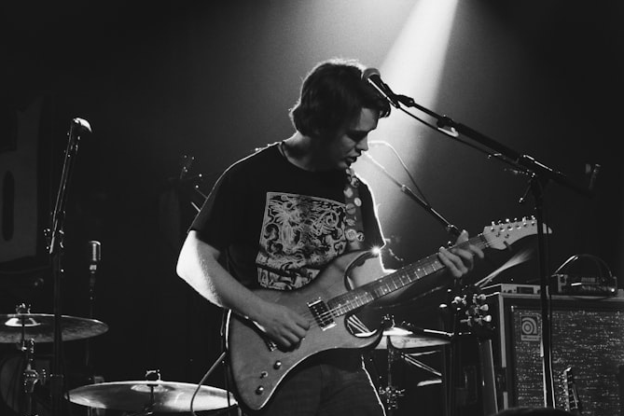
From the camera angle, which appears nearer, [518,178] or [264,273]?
[264,273]

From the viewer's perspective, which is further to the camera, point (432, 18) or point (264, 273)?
point (432, 18)

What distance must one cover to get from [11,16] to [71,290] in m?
2.23

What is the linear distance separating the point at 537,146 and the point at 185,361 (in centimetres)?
322

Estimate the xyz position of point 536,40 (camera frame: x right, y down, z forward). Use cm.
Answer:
(181, -135, 743)

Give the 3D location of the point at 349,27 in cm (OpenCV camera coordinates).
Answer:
(31, -148, 754)

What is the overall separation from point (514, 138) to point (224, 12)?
256 centimetres

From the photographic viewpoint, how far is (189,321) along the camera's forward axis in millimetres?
6766

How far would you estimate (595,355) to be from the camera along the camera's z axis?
4.98 metres

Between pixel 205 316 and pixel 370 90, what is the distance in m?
3.85

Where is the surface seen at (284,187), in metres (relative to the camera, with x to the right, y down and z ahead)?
(-0.10, -0.07, 3.13)

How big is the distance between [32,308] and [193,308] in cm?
120

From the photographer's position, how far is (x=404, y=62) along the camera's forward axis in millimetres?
7498

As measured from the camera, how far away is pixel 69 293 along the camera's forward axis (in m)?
6.78

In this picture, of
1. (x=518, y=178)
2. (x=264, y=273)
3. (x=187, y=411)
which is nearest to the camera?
(x=264, y=273)

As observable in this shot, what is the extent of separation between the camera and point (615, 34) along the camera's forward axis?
7.35 m

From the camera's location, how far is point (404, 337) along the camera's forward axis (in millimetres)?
5119

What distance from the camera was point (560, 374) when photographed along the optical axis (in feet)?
15.9

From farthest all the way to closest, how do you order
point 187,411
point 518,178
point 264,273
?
point 518,178 > point 187,411 > point 264,273

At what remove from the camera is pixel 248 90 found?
24.5 feet

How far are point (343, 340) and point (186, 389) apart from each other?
2.15 m

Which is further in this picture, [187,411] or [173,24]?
[173,24]

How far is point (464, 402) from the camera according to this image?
4.30 meters
